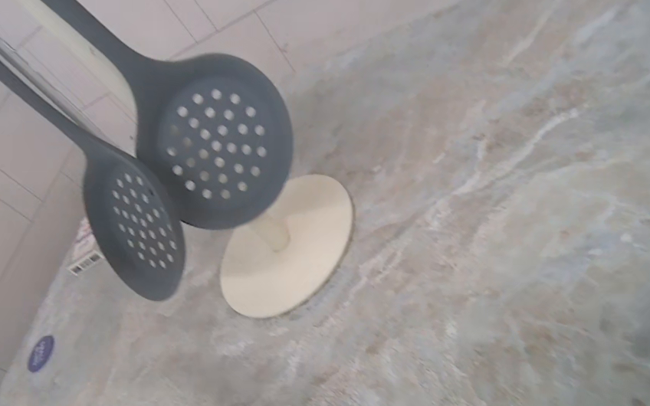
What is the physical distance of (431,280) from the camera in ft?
1.203

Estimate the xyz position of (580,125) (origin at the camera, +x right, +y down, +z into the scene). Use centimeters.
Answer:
(16.3, -4.3, 38.0)

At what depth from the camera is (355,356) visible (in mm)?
362

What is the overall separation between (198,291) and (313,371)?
0.184 meters

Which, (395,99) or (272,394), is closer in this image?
(272,394)

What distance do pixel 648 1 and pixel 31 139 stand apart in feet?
2.572

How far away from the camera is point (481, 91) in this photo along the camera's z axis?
449mm

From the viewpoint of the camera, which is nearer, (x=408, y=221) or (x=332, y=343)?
(x=332, y=343)

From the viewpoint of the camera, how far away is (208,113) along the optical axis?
34.5 centimetres

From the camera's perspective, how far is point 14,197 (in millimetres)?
752

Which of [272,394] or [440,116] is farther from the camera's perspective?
[440,116]

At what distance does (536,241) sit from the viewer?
0.344 metres

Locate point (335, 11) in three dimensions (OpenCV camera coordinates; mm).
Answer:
(4, -182, 578)

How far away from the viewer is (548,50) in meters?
0.435

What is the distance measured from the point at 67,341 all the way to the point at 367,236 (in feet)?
1.379

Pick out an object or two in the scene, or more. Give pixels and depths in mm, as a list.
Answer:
- cream kitchen utensil rack (289,256): 457 mm

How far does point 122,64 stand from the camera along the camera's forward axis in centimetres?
31.2

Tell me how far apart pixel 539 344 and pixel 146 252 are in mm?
255
